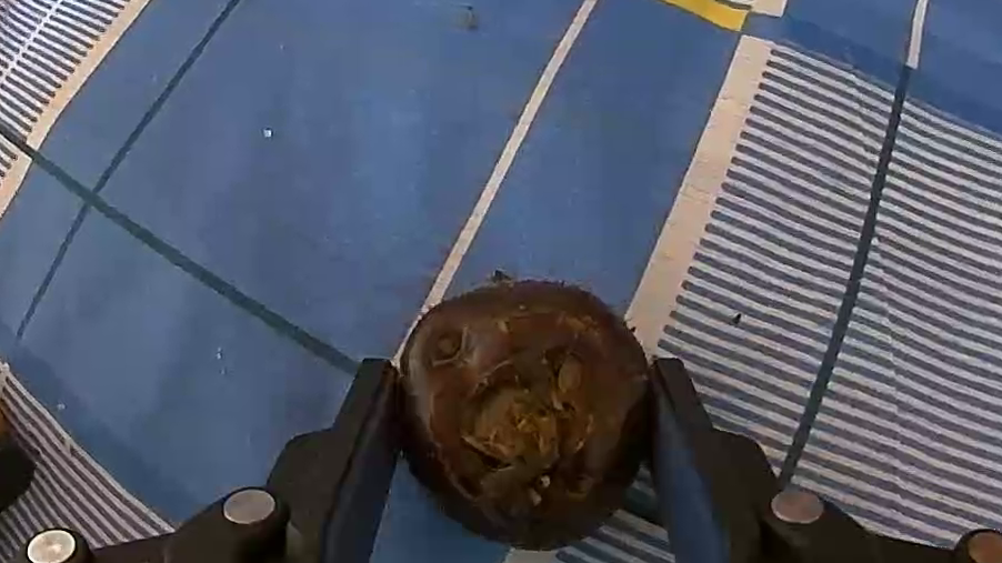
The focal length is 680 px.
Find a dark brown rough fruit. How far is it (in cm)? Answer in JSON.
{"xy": [523, 378], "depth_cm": 10.4}
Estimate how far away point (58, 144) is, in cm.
16.4
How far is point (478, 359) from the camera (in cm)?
10.7
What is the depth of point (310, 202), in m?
0.147
